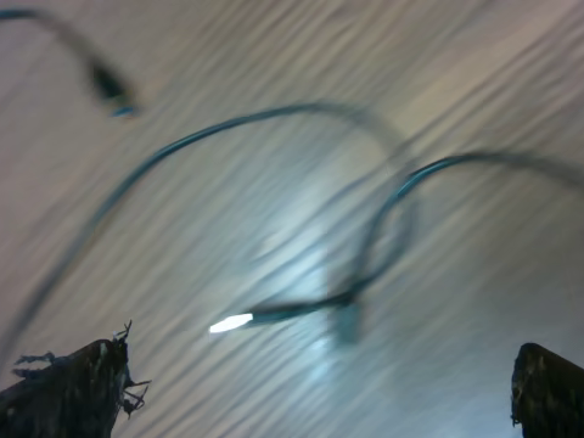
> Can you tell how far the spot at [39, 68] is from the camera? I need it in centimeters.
28.1 cm
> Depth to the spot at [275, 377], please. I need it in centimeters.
22.6 cm
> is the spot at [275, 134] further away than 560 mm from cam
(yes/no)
no
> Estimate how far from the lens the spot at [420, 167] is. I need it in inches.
8.3 in
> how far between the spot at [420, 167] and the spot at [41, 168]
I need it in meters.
0.245 m
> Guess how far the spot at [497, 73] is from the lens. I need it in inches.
7.9 in
